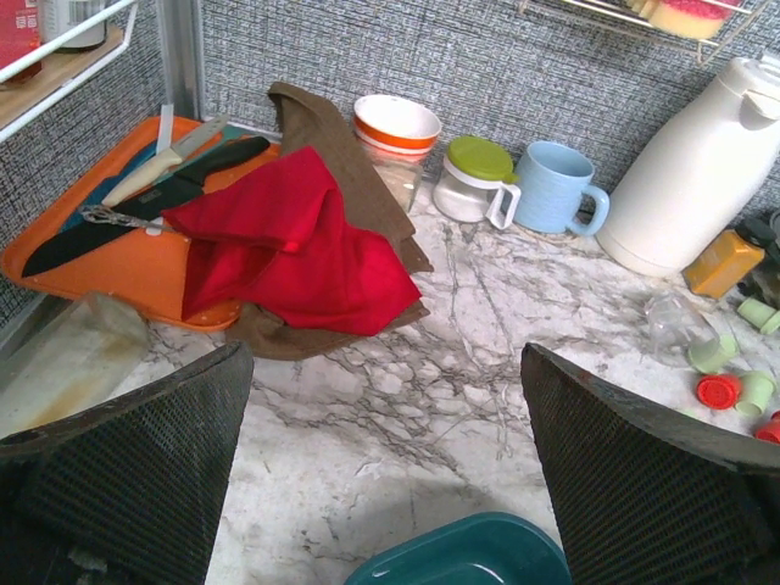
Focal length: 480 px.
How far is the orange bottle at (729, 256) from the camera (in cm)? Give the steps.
True size ≈ 6.0 cm
Edges: (717, 237), (743, 277)
Size in pixels = √((743 - 717)² + (277 - 237)²) = 48 px
Distance = focal length · true size / size in pixels = 480 · 6.0 / 48 = 60.0 cm
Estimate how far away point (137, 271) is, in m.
0.447
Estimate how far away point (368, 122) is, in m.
0.574
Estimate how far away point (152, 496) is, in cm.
9.2
